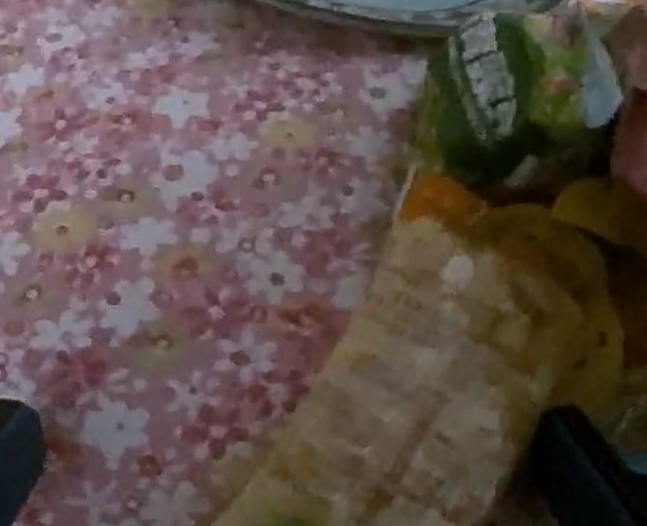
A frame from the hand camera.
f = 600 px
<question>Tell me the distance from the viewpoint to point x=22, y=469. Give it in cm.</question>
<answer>9.3 centimetres</answer>
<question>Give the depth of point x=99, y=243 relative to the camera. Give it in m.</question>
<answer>0.126 metres</answer>
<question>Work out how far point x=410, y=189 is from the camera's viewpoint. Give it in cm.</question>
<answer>14.1 centimetres</answer>
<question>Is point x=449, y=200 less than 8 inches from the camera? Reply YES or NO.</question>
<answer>YES</answer>
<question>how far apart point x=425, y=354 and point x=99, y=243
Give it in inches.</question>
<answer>2.9 inches</answer>
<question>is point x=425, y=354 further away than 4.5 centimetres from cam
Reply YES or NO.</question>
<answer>YES</answer>
